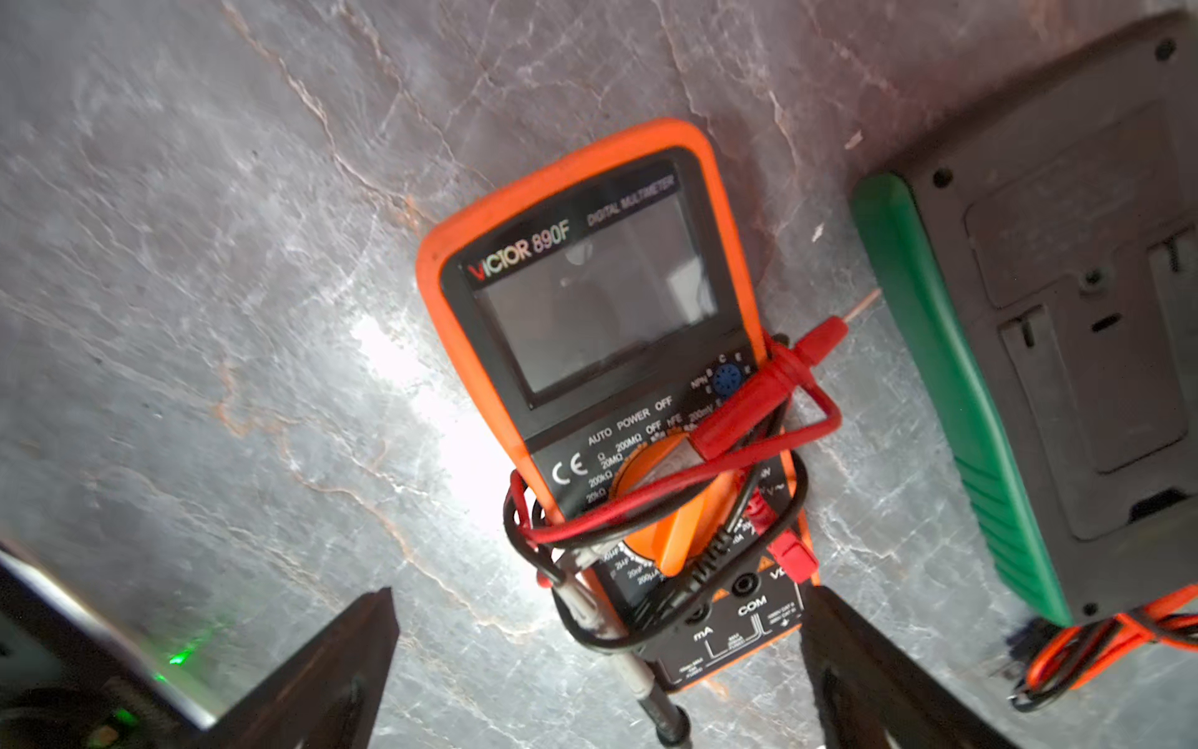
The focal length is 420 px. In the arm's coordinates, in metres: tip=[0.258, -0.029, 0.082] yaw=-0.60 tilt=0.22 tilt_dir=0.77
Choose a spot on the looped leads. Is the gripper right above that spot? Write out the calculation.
Looped leads: at (681, 481)
Going straight down, the gripper lands at: (591, 529)
Error right in the image ≈ 0.025 m
Error up in the image ≈ 0.017 m
Image right, in the arm's axes = (cos(yaw), sin(yaw)) = (cos(-0.60), sin(-0.60)) = (0.825, -0.565)
Image up, in the arm's axes = (-sin(yaw), cos(yaw)) = (0.565, 0.825)
Move = error right × image right + error up × image up = 0.025 × (0.825, -0.565) + 0.017 × (0.565, 0.825) = (0.030, 0.000) m
Goal = tip + move = (0.258, -0.029) + (0.030, 0.000) = (0.288, -0.029) m
Distance to move = √(0.030² + 0.000²) = 0.030 m
Lined up (within 0.02 m)? 0.030 ≥ 0.02, so no
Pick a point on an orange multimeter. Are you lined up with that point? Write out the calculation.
Orange multimeter: at (583, 313)
Going straight down, the gripper lands at: (591, 529)
Error right in the image ≈ -0.001 m
Error up in the image ≈ 0.059 m
Image right, in the arm's axes = (cos(yaw), sin(yaw)) = (cos(-0.60), sin(-0.60)) = (0.825, -0.565)
Image up, in the arm's axes = (-sin(yaw), cos(yaw)) = (0.565, 0.825)
Move = error right × image right + error up × image up = -0.001 × (0.825, -0.565) + 0.059 × (0.565, 0.825) = (0.033, 0.049) m
Goal = tip + move = (0.258, -0.029) + (0.033, 0.049) = (0.291, 0.020) m
Distance to move = √(0.033² + 0.049²) = 0.059 m
Lined up (within 0.02 m)? 0.059 ≥ 0.02, so no
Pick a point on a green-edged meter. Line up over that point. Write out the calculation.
Green-edged meter: at (1070, 325)
Going straight down, the gripper lands at: (591, 529)
Error right in the image ≈ 0.143 m
Error up in the image ≈ 0.053 m
Image right, in the arm's axes = (cos(yaw), sin(yaw)) = (cos(-0.60), sin(-0.60)) = (0.825, -0.565)
Image up, in the arm's axes = (-sin(yaw), cos(yaw)) = (0.565, 0.825)
Move = error right × image right + error up × image up = 0.143 × (0.825, -0.565) + 0.053 × (0.565, 0.825) = (0.148, -0.037) m
Goal = tip + move = (0.258, -0.029) + (0.148, -0.037) = (0.406, -0.066) m
Distance to move = √(0.148² + (-0.037)²) = 0.153 m
Lined up already (within 0.02 m)? 0.153 ≥ 0.02, so no
